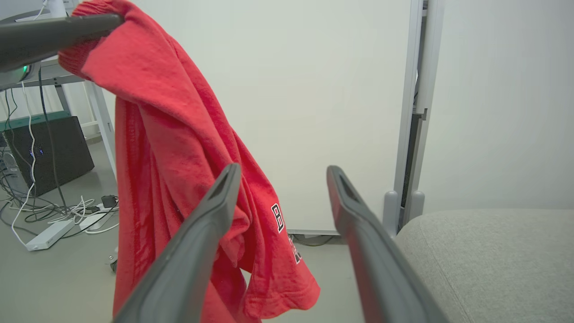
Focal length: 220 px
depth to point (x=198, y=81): 15.6 cm
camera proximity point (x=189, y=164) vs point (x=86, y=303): point (x=189, y=164)
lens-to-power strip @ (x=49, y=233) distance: 99.8 cm
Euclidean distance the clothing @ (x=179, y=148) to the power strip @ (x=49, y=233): 141.5 cm
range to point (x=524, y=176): 63.2 cm
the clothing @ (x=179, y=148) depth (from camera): 13.6 cm
